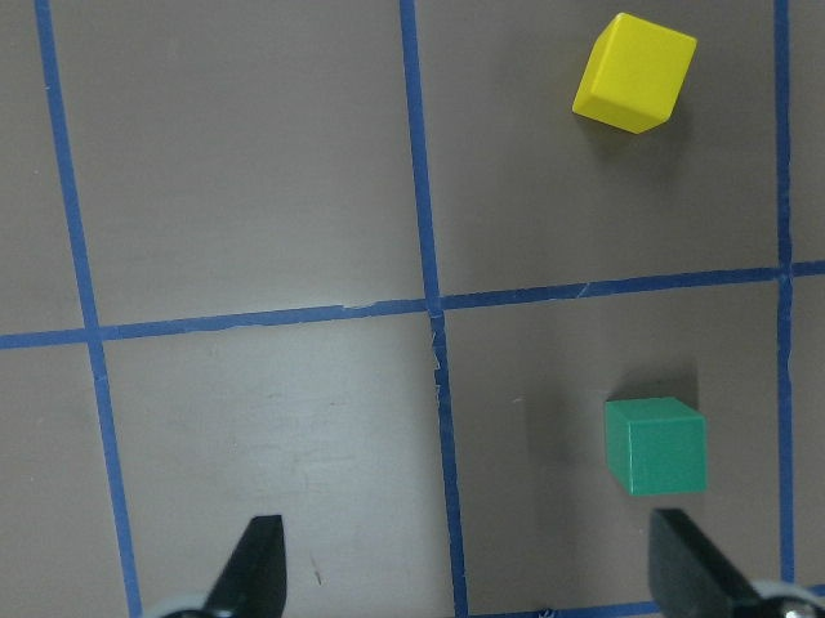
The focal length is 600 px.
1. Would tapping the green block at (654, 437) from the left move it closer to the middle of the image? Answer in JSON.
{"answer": "no"}
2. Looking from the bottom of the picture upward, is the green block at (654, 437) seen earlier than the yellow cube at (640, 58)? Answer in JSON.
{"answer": "yes"}
